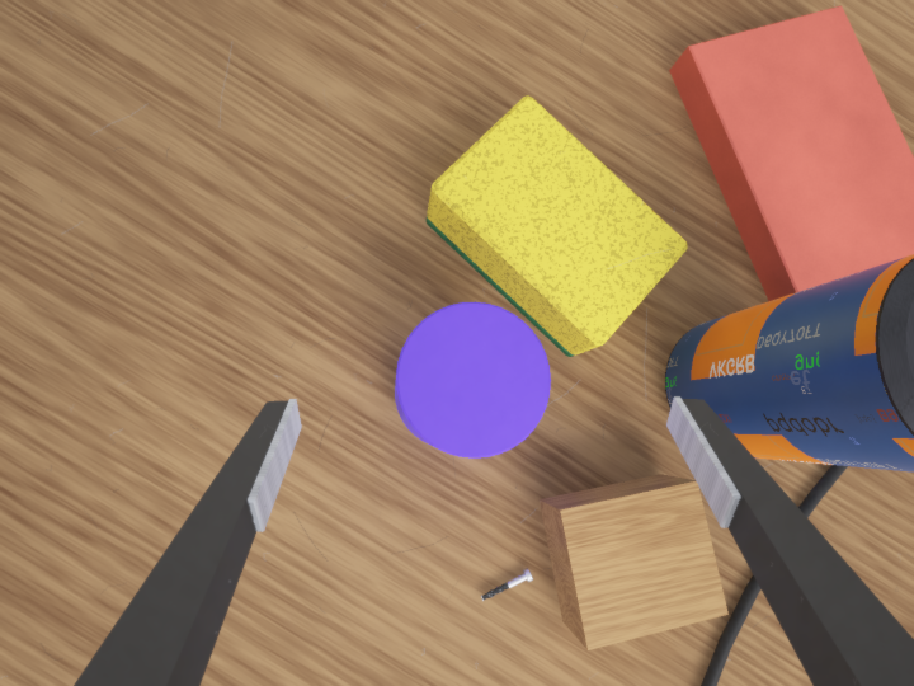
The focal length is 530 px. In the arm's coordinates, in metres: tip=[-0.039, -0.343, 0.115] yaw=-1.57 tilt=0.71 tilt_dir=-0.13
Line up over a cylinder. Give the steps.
Cylinder: pixel (472, 380)
Spot straight below the gripper: (474, 413)
Gap right in the picture ≈ 0.000 m
Gap up in the picture ≈ 0.011 m
Picture right, in the arm's axes = (cos(yaw), sin(yaw)) = (cos(-1.57), sin(-1.57)) = (0.001, -1.000)
Picture up, in the arm's axes = (-sin(yaw), cos(yaw)) = (1.000, 0.001)
Move = gap right × picture right + gap up × picture up = 0.000 × (0.001, -1.000) + 0.011 × (1.000, 0.001) = (0.011, 0.000) m
Goal = tip + move = (-0.039, -0.343) + (0.011, 0.000) = (-0.028, -0.343) m
Distance to move = √(0.011² + 0.000²) = 0.011 m
Lined up before the move (within 0.02 m)? 0.011 < 0.02, so yes
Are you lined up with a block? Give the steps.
Block: pixel (632, 559)
Spot straight below the gripper: (474, 413)
Gap right in the picture ≈ 0.070 m
Gap up in the picture ≈ -0.057 m
Picture right, in the arm's axes = (cos(yaw), sin(yaw)) = (cos(-1.57), sin(-1.57)) = (0.001, -1.000)
Picture up, in the arm's axes = (-sin(yaw), cos(yaw)) = (1.000, 0.001)
Move = gap right × picture right + gap up × picture up = 0.070 × (0.001, -1.000) + (-0.057) × (1.000, 0.001) = (-0.057, -0.070) m
Goal = tip + move = (-0.039, -0.343) + (-0.057, -0.070) = (-0.096, -0.413) m
Distance to move = √((-0.057)² + (-0.070)²) = 0.090 m
Lined up (within 0.02 m)? 0.090 ≥ 0.02, so no
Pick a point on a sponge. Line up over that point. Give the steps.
Sponge: pixel (552, 229)
Spot straight below the gripper: (474, 413)
Gap right in the picture ≈ 0.039 m
Gap up in the picture ≈ 0.077 m
Picture right, in the arm's axes = (cos(yaw), sin(yaw)) = (cos(-1.57), sin(-1.57)) = (0.001, -1.000)
Picture up, in the arm's axes = (-sin(yaw), cos(yaw)) = (1.000, 0.001)
Move = gap right × picture right + gap up × picture up = 0.039 × (0.001, -1.000) + 0.077 × (1.000, 0.001) = (0.077, -0.039) m
Goal = tip + move = (-0.039, -0.343) + (0.077, -0.039) = (0.038, -0.382) m
Distance to move = √(0.077² + (-0.039)²) = 0.086 m
Lined up before the move (within 0.02 m)? 0.086 ≥ 0.02, so no
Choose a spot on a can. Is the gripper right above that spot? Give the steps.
Can: pixel (813, 371)
Spot straight below the gripper: (474, 413)
Gap right in the picture ≈ 0.103 m
Gap up in the picture ≈ 0.012 m
Picture right, in the arm's axes = (cos(yaw), sin(yaw)) = (cos(-1.57), sin(-1.57)) = (0.001, -1.000)
Picture up, in the arm's axes = (-sin(yaw), cos(yaw)) = (1.000, 0.001)
Move = gap right × picture right + gap up × picture up = 0.103 × (0.001, -1.000) + 0.012 × (1.000, 0.001) = (0.012, -0.103) m
Goal = tip + move = (-0.039, -0.343) + (0.012, -0.103) = (-0.027, -0.446) m
Distance to move = √(0.012² + (-0.103)²) = 0.104 m
Lined up (within 0.02 m)? 0.104 ≥ 0.02, so no
